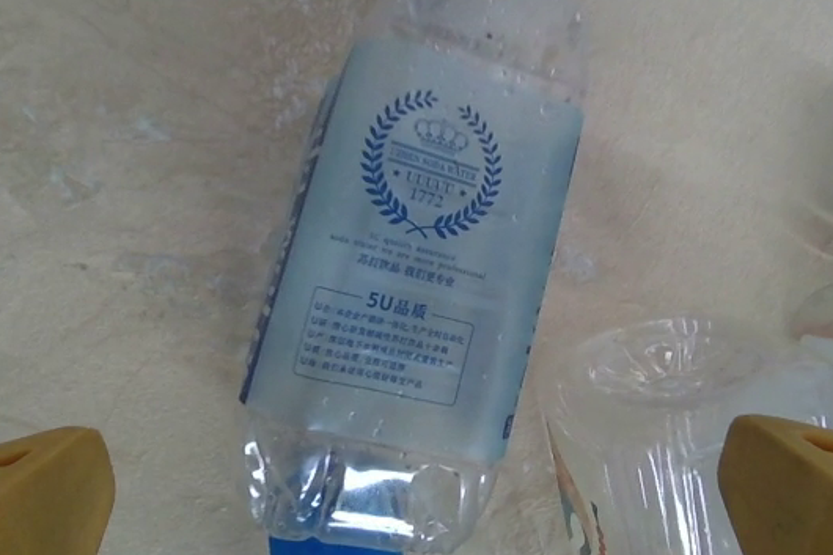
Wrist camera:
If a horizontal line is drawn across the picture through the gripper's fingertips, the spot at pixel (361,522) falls below it.
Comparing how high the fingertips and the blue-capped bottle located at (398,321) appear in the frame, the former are lower.
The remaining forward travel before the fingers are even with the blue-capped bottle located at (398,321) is 28 mm.
